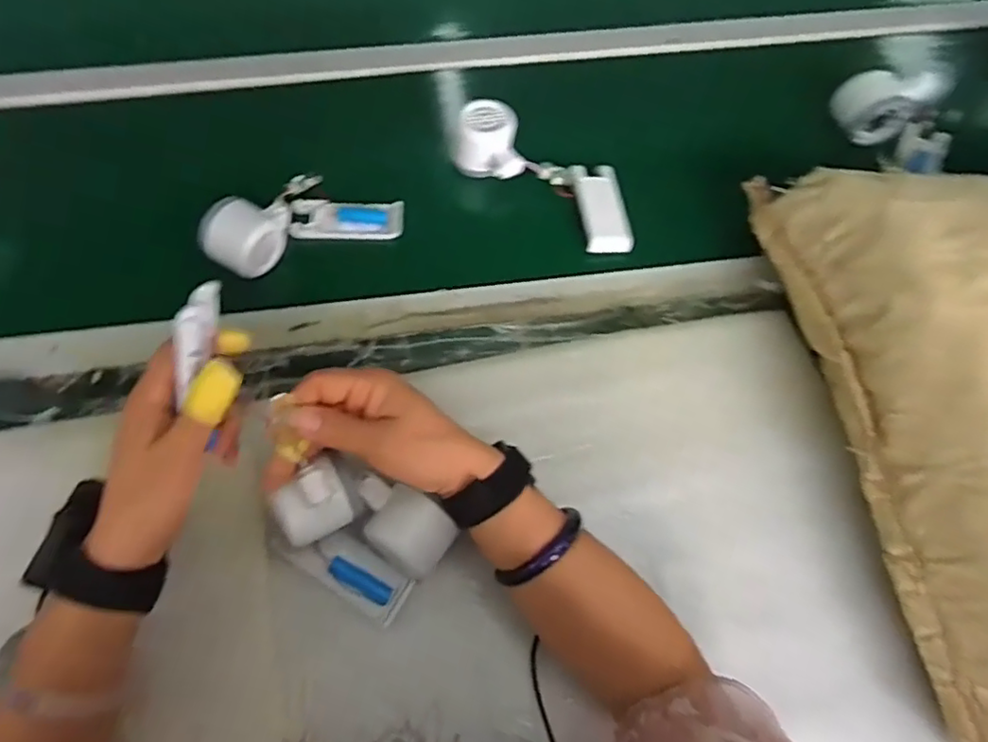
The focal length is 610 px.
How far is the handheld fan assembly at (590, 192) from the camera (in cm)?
59.9
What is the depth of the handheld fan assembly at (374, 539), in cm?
41.3
